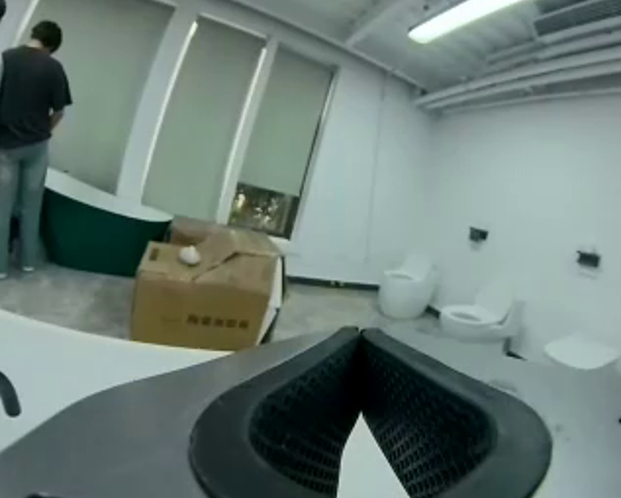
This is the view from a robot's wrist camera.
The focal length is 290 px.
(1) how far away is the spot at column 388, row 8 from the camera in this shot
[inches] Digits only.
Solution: 71.1
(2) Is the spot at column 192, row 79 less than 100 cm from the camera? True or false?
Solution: false
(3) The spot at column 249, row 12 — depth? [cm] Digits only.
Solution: 246.7
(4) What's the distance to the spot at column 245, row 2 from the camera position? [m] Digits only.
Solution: 2.192
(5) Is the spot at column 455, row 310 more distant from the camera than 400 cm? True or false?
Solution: false
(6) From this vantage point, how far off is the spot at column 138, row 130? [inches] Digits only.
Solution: 96.5
